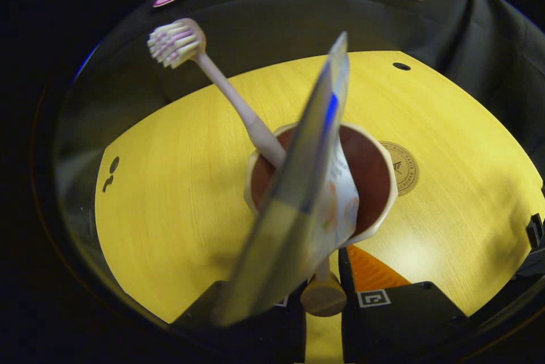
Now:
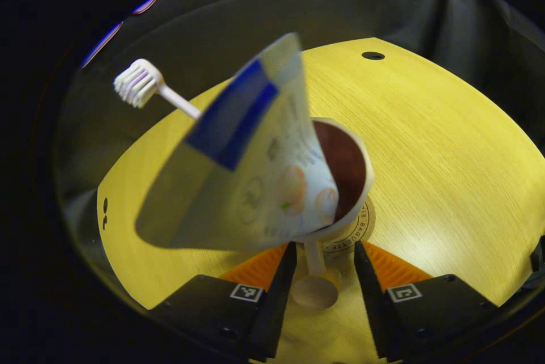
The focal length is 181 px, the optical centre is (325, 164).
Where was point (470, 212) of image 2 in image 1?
[477, 168]
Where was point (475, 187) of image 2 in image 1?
[478, 155]
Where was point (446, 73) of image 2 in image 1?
[458, 90]
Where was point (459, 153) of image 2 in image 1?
[467, 137]
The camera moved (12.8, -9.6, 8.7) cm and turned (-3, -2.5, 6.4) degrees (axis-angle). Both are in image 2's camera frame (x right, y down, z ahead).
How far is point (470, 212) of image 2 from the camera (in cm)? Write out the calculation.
In image 1: (477, 168)
Lens distortion: too large to triangulate
Depth by eye ≈ 14.3 cm
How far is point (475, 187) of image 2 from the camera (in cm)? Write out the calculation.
In image 1: (478, 155)
Lens distortion: too large to triangulate
Depth by eye ≈ 15.6 cm
